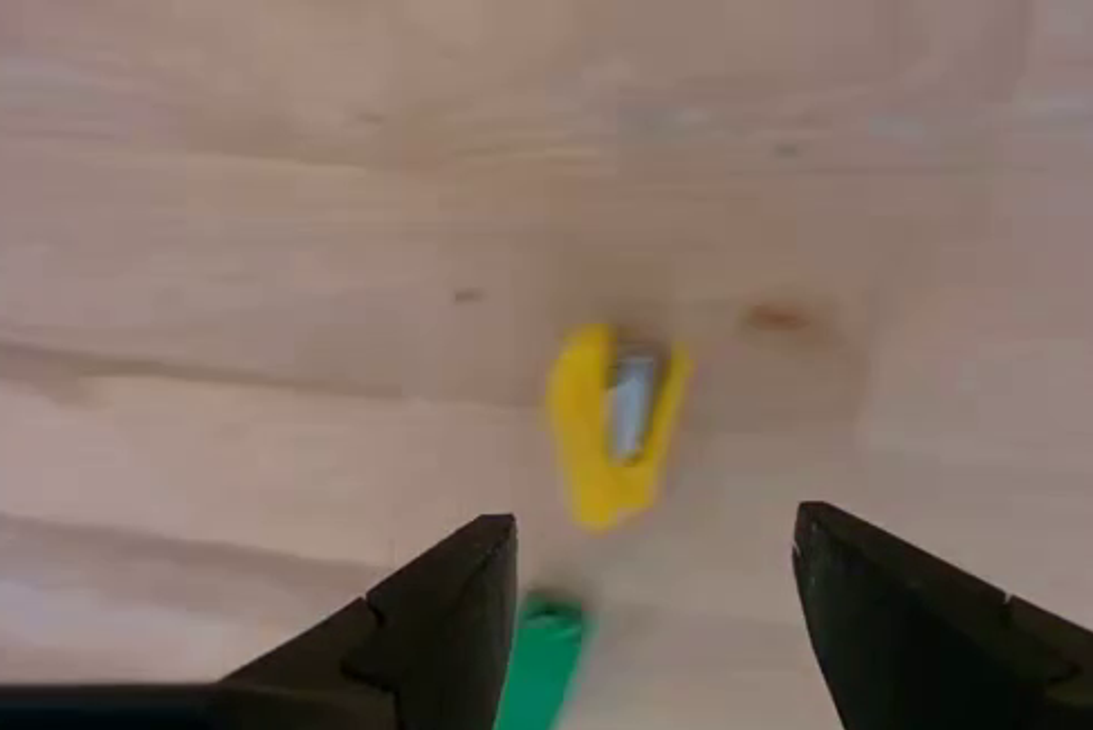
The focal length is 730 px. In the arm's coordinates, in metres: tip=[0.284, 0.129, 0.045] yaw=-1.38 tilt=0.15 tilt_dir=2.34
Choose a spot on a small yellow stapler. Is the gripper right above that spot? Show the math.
Small yellow stapler: at (616, 423)
Spot straight below the gripper: (663, 413)
Offset right in the picture ~ -0.009 m
Offset up in the picture ~ 0.001 m
Picture right, in the arm's axes = (cos(yaw), sin(yaw)) = (cos(-1.38), sin(-1.38)) = (0.190, -0.982)
Picture up, in the arm's axes = (-sin(yaw), cos(yaw)) = (0.982, 0.190)
Move = offset right * picture right + offset up * picture up = -0.009 * (0.190, -0.982) + 0.001 * (0.982, 0.190) = (-0.001, 0.009) m
Goal = tip + move = (0.284, 0.129) + (-0.001, 0.009) = (0.283, 0.138) m
Distance to move = sqrt((-0.001)**2 + 0.009**2) = 0.009 m
Lined up (within 0.02 m)? 0.009 < 0.02, so yes
